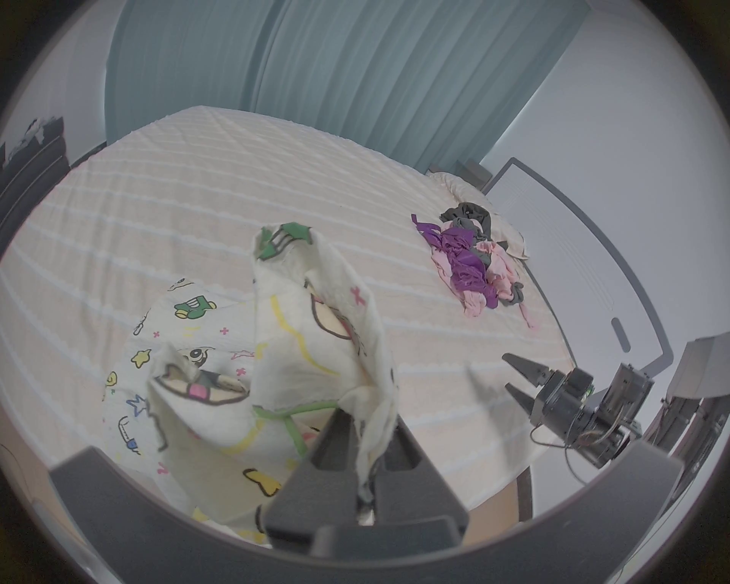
Figure out whether point (239, 169) or point (412, 404) is nearer the camera. -> point (412, 404)
point (526, 259) or point (463, 147) nearer to camera -> point (526, 259)
Tell me how far into the scene point (512, 337) sits, measured from the camera. I need it in meters. -> around 0.468 m
How far away does point (490, 163) sit from the point where this was shot? I need it in meters. -> around 1.220 m
